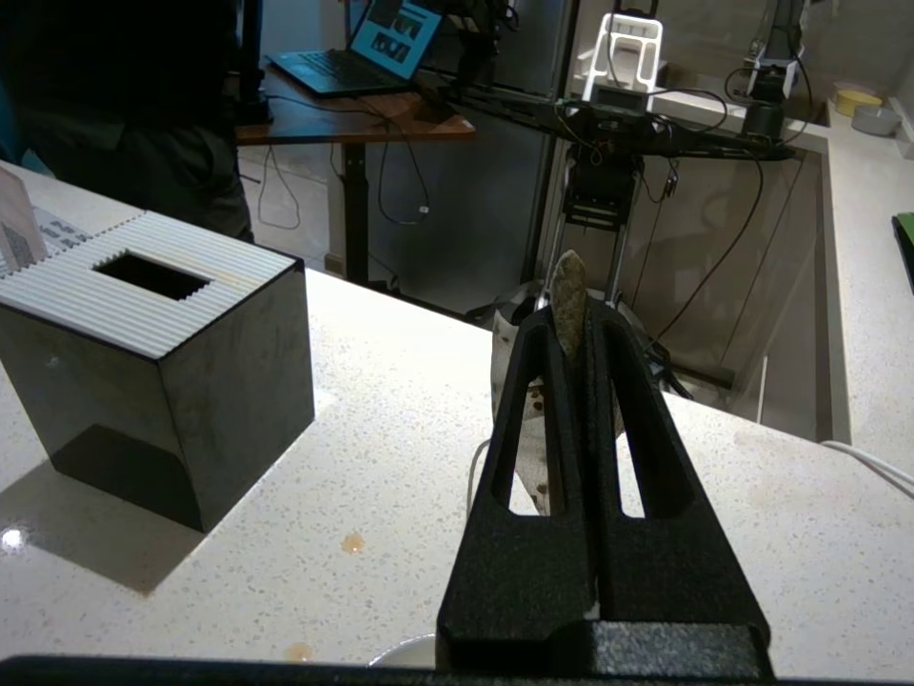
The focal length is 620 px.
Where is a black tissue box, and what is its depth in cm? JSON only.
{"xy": [149, 372], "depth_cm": 33.8}
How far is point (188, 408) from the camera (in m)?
0.36
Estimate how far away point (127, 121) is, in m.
0.88
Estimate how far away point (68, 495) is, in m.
0.43
